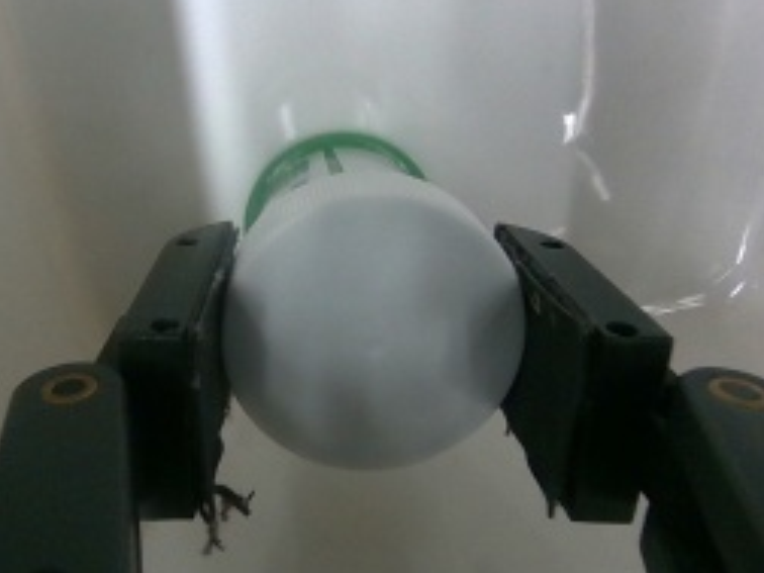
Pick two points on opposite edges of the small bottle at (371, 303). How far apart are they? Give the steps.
True span ≈ 4.0 cm
Endpoints: (231, 278), (523, 331)
Span in the image = sqrt((523 - 231)^2 + (331 - 278)^2) = 297 px
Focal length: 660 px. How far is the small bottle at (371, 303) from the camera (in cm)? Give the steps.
Depth = focal length * true span / span in the image = 660 * 4.0 / 297 = 8.9 cm
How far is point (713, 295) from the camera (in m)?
0.154
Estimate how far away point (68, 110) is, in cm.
13.1
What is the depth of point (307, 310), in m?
0.086
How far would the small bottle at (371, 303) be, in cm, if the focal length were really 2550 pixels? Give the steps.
Depth = focal length * true span / span in the image = 2550 * 4.0 / 297 = 34.3 cm
